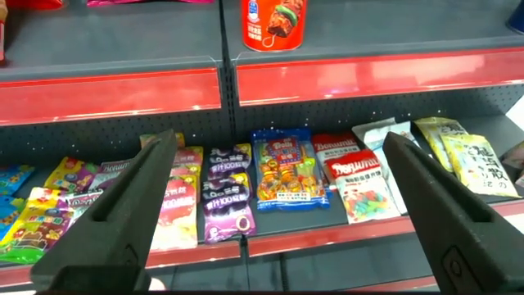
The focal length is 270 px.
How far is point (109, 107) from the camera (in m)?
0.252
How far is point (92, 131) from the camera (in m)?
0.653
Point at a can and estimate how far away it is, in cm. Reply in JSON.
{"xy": [273, 17], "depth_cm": 24.1}
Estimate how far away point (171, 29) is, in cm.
30.5
